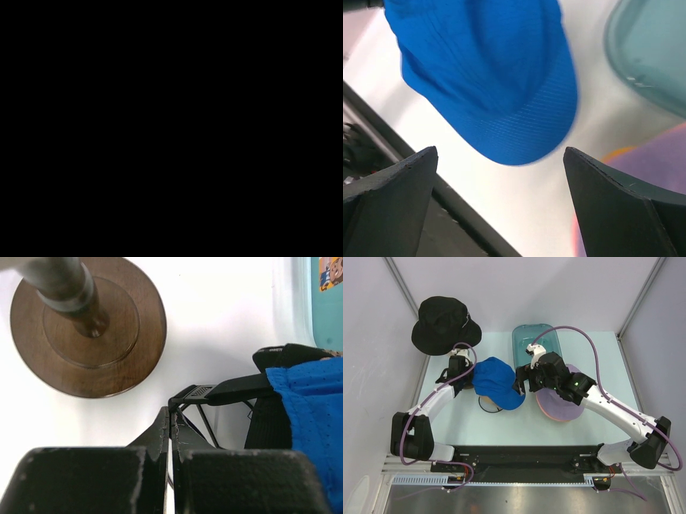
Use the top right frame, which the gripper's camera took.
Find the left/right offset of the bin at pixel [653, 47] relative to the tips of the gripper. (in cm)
Measured sideways from the fingers, the position of the bin at pixel [653, 47] is 24.2cm to the right.
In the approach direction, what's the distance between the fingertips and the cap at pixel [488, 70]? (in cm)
Only counting the approach direction, the cap at pixel [488, 70] is forward of the fingertip plane by 9.0cm.
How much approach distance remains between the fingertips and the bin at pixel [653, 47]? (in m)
Ignoring sideways offset, the bin at pixel [653, 47] is ahead of the fingertips along the gripper's pointing direction by 0.235m.
